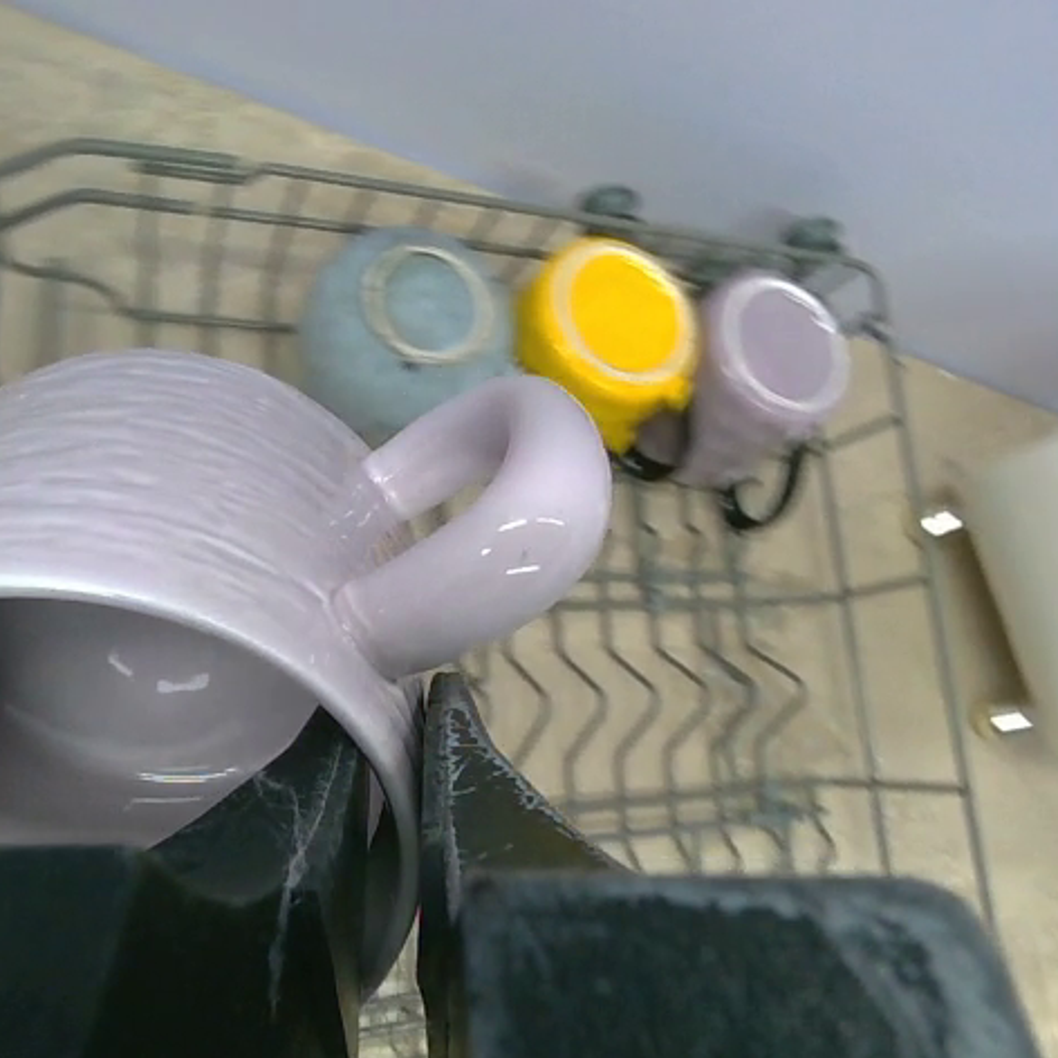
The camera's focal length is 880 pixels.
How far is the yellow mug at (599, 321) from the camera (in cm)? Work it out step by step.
Physical size ≈ 9.1 cm
Edge pixels: (542, 267), (685, 403)
Size in the image = √((685 - 542)² + (403 - 267)²) = 197 px
Distance from the camera = focal length × physical size / size in the image = 880 × 9.1 / 197 = 40.6 cm
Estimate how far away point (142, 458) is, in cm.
11.3
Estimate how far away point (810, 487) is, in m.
0.529
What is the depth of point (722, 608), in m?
0.487
